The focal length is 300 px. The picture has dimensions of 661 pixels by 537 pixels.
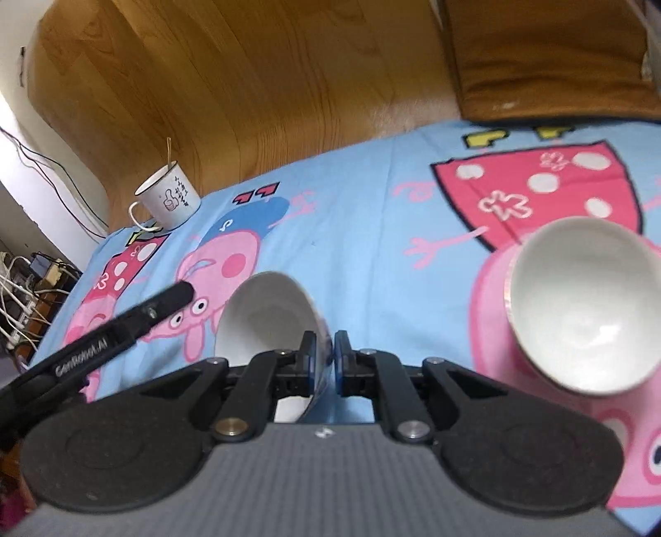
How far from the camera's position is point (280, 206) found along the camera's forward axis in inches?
13.61

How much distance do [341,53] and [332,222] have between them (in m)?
0.259

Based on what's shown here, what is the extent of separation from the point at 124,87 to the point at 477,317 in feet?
2.025

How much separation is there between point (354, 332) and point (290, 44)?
0.387 m

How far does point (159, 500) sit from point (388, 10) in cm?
46.0

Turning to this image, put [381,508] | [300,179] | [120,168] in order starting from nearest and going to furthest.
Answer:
[381,508], [300,179], [120,168]

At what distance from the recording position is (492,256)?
18.5 centimetres

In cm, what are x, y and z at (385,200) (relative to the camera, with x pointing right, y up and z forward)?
(5.8, 5.9, 27.5)

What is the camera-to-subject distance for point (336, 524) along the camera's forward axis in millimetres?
33

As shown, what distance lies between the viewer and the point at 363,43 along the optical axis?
0.333 meters

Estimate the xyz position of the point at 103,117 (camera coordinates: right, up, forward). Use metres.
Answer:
(-0.438, 0.294, 0.450)

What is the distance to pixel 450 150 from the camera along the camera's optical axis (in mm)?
291

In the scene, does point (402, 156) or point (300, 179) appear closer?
point (402, 156)

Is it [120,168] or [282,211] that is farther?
[120,168]

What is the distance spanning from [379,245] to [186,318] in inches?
7.70

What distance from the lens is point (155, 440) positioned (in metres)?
0.047

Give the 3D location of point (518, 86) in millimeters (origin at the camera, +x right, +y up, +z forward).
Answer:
(260, 236, 296)

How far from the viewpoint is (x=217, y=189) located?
49.1 cm

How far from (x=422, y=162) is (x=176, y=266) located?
31.4 centimetres

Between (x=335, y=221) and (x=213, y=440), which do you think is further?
(x=335, y=221)

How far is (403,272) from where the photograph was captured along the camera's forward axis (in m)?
0.210

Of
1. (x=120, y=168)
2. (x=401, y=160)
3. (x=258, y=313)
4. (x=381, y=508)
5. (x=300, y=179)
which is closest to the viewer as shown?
(x=381, y=508)

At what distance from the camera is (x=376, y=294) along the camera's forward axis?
0.677 ft
